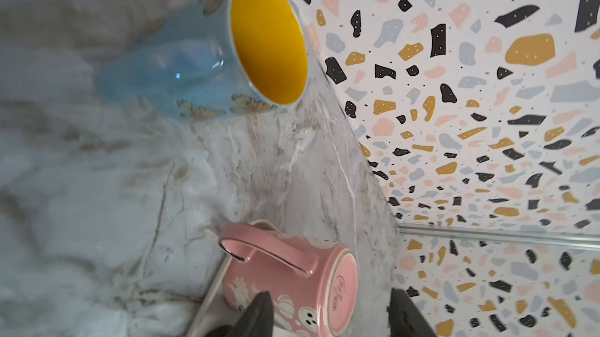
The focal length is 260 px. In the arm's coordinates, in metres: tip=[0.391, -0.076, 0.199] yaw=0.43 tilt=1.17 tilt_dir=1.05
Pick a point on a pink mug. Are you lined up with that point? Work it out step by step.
Pink mug: pixel (289, 288)
Going straight down, the gripper lands at: (91, 253)
Gap right in the image ~ 0.108 m
Gap up in the image ~ -0.043 m
Image right, in the arm's axes = (cos(yaw), sin(yaw)) = (cos(0.43), sin(0.43)) = (0.909, 0.417)
Image up, in the arm's axes = (-sin(yaw), cos(yaw)) = (-0.417, 0.909)
Move = gap right * image right + gap up * image up = 0.108 * (0.909, 0.417) + (-0.043) * (-0.417, 0.909) = (0.116, 0.006) m
Goal = tip + move = (0.391, -0.076) + (0.116, 0.006) = (0.507, -0.070) m
Distance to move = sqrt(0.116**2 + 0.006**2) = 0.116 m
Lined up (within 0.02 m)? 0.116 >= 0.02, so no
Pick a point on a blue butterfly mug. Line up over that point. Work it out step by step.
Blue butterfly mug: pixel (194, 72)
Going straight down, the gripper lands at: (91, 253)
Gap right in the image ~ 0.002 m
Gap up in the image ~ 0.103 m
Image right, in the arm's axes = (cos(yaw), sin(yaw)) = (cos(0.43), sin(0.43)) = (0.909, 0.417)
Image up, in the arm's axes = (-sin(yaw), cos(yaw)) = (-0.417, 0.909)
Move = gap right * image right + gap up * image up = 0.002 * (0.909, 0.417) + 0.103 * (-0.417, 0.909) = (-0.041, 0.094) m
Goal = tip + move = (0.391, -0.076) + (-0.041, 0.094) = (0.350, 0.018) m
Distance to move = sqrt((-0.041)**2 + 0.094**2) = 0.103 m
Lined up to begin with (within 0.02 m)? 0.103 >= 0.02, so no
